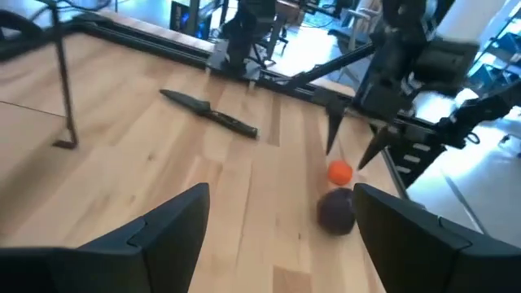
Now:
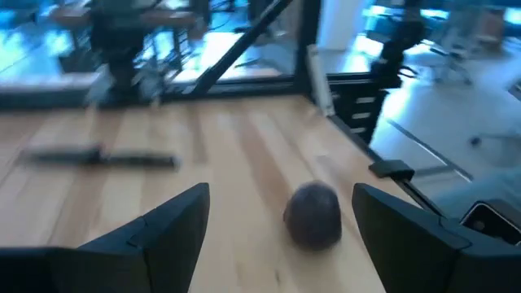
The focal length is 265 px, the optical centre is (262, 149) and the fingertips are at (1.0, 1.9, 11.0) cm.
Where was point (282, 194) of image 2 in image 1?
[321, 189]
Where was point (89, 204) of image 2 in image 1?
[194, 143]
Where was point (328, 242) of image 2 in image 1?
[341, 232]
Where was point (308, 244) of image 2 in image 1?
[326, 227]
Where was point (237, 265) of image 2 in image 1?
[276, 219]
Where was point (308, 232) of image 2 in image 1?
[330, 219]
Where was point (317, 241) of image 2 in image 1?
[333, 227]
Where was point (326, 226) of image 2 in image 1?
[344, 220]
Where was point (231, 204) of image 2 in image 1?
[284, 181]
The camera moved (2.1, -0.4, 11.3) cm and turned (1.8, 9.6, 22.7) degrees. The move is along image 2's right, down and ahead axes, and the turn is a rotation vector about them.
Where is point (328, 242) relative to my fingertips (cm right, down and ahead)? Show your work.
Match in image 1: (341, 232)
Lens distortion: small
With the camera's turn undone = (341, 232) rotated by (-1.8, -9.6, -22.7) degrees = (322, 210)
Disparity in y = 210 − 242 = -32 px
Pixels from centre = 210 − 149 = 61 px
Depth = (focal length × move down − pixels from centre × move ahead) / disparity = (265 × (-0.4) − 61 × 11.3) / (-32) = (-106 − 689.3) / (-32) = -795.3 / (-32) = 24.9 cm
Right of the camera ≈ 6.3 cm
Down from the camera ≈ 8.8 cm
Offset = (right, down, depth) − fingertips = (6.3, 8.8, 24.9) − (1.0, 1.9, 11.0) = (5.3, 6.9, 13.9) cm
Would closing now pinch that exact spot? no
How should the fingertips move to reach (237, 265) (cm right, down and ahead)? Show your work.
Match in image 1: (276, 219)
Lens distortion: small
With the camera's turn undone = (276, 219) rotated by (-1.8, -9.6, -22.7) degrees = (260, 225)
Disparity in y = 225 − 265 = -40 px
Pixels from centre = 225 − 149 = 76 px
Depth = (focal length × move down − pixels from centre × move ahead) / disparity = (265 × (-0.4) − 76 × 11.3) / (-40) = (-106 − 858.8) / (-40) = -964.8 / (-40) = 24.1 cm
Right of the camera ≈ -2.3 cm
Down from the camera ≈ 10.7 cm
Offset = (right, down, depth) − fingertips = (-2.3, 10.7, 24.1) − (1.0, 1.9, 11.0) = (-3.3, 8.8, 13.1) cm
Would closing now pinch that exact spot? no
